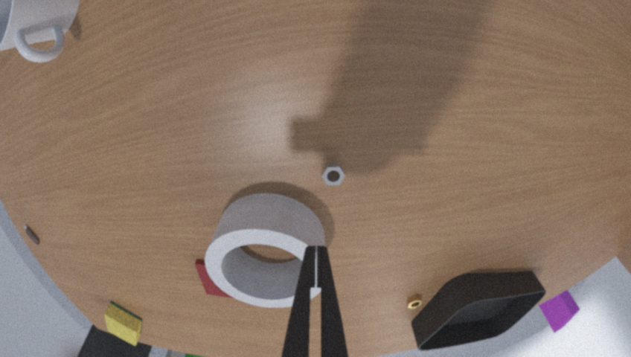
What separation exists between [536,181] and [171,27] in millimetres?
392

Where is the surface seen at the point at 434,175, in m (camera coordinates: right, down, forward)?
(0.108, -0.002, 0.210)

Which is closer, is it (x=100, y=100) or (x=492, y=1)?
(x=492, y=1)

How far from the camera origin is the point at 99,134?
181 millimetres

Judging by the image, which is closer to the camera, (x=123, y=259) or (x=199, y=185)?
(x=199, y=185)

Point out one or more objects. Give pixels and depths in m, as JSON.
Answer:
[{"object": "tray", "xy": [478, 314], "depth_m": 0.353}, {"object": "nut", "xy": [335, 178], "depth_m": 0.205}, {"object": "sponge", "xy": [123, 323], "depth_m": 0.316}]

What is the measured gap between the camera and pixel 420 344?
0.971ft

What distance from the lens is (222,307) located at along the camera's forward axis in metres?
0.309

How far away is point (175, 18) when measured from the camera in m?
0.141

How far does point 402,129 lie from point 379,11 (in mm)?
93

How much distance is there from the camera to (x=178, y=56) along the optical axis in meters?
0.155

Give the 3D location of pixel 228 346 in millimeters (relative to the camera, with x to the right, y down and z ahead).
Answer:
(-163, 316, 382)

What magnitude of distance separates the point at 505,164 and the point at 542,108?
7.4cm

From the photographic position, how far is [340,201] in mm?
221

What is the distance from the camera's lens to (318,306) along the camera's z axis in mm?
304

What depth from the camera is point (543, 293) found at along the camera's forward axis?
0.276 meters

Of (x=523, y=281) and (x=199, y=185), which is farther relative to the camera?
(x=523, y=281)

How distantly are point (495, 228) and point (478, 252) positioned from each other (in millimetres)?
40
